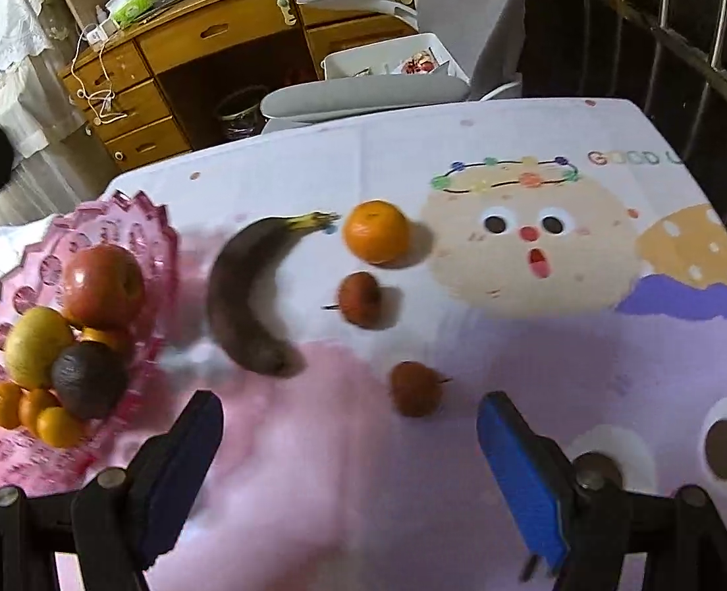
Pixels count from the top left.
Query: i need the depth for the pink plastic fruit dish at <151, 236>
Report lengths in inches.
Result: 10.9
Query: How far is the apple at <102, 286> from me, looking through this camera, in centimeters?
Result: 24.4
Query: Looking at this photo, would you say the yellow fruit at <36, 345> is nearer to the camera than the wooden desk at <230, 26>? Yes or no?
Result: Yes
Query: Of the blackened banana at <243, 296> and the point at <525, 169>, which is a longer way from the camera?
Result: point at <525, 169>
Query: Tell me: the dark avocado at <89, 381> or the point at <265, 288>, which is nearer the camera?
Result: dark avocado at <89, 381>
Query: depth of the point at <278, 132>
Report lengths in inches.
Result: 16.6
